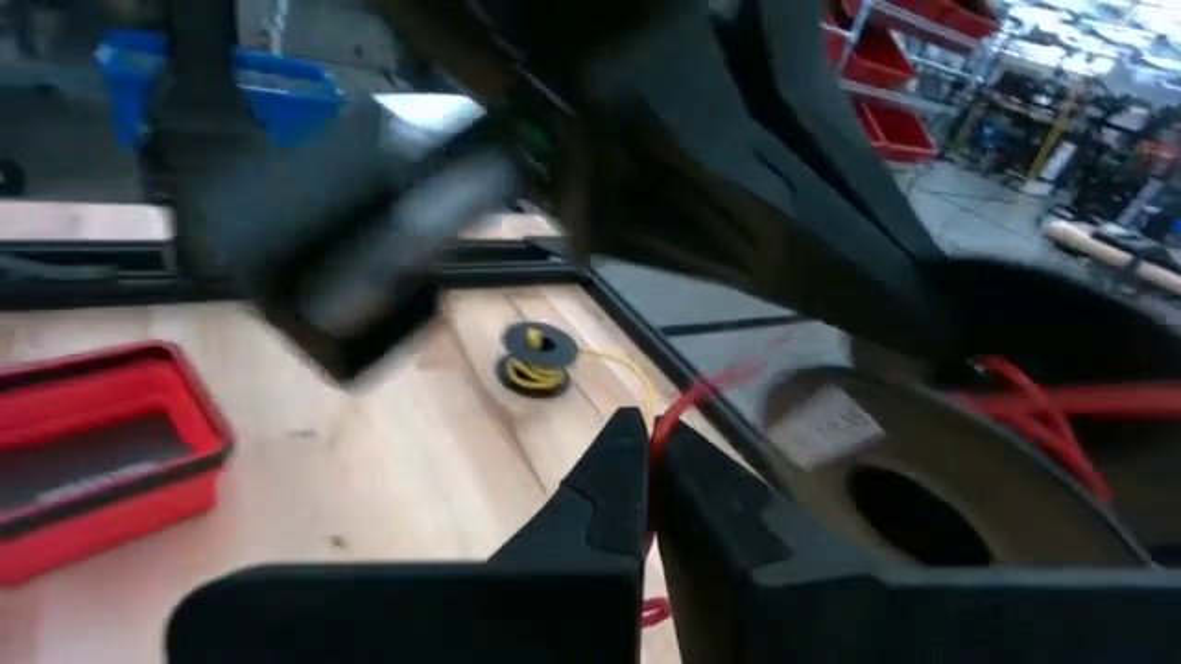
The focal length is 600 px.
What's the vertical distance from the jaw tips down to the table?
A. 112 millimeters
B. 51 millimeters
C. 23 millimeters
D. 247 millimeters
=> D
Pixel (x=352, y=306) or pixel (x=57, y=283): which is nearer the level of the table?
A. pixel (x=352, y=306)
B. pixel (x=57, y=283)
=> B
